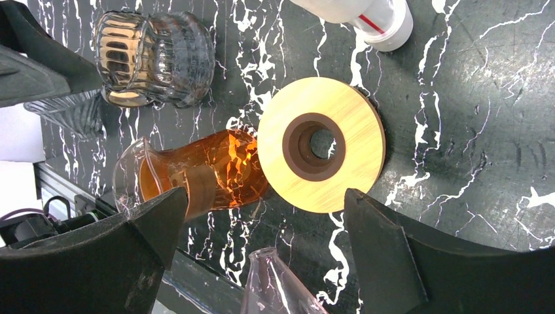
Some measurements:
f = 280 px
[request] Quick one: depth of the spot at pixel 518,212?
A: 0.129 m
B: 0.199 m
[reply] B: 0.199 m
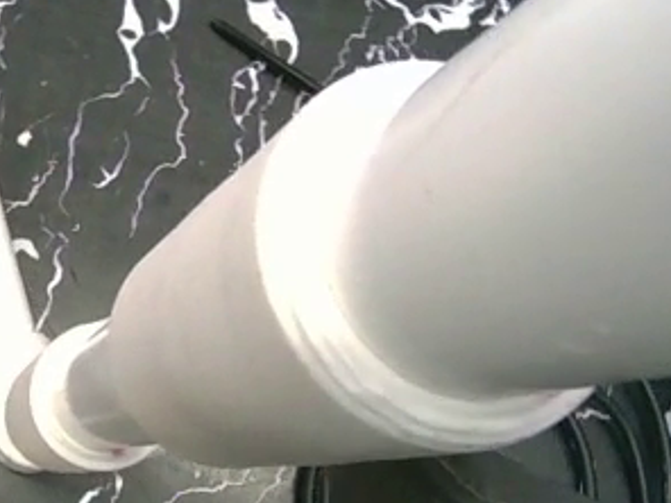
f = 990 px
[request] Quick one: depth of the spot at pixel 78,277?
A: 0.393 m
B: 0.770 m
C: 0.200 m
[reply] A: 0.393 m
